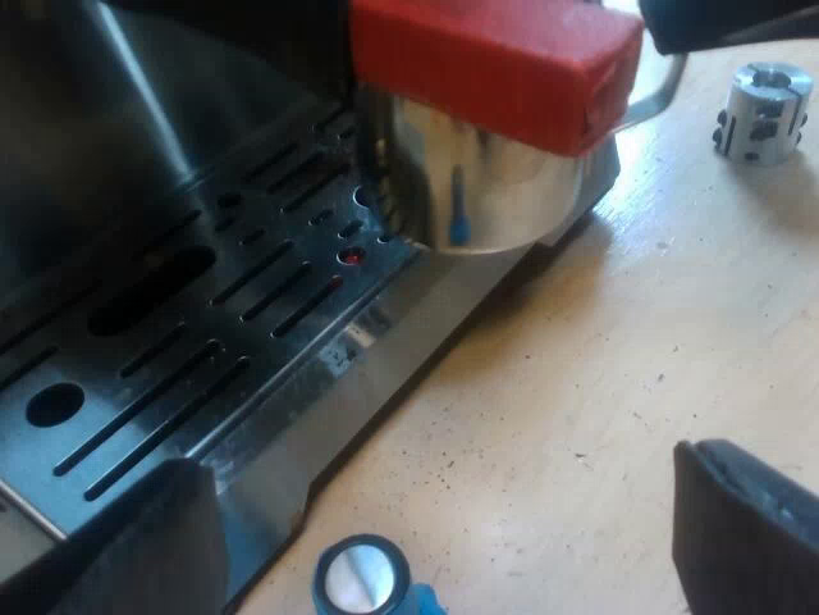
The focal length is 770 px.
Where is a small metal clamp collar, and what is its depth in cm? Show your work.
Position in the image: (764, 112)
Opposite edges: (748, 163), (777, 62)
Span in pixels = sqrt((777 - 748)^2 + (163 - 62)^2) = 105 px
True span: about 5.4 cm
Depth = focal length * true span / span in pixels = 770 * 5.4 / 105 = 39.6 cm
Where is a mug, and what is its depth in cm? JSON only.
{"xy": [493, 173], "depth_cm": 16.0}
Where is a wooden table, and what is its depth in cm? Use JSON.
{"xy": [614, 372], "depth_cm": 32.3}
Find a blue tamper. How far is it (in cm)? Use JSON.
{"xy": [365, 579], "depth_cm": 19.4}
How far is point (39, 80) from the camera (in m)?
0.274
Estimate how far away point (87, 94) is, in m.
0.292
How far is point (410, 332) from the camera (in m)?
0.290
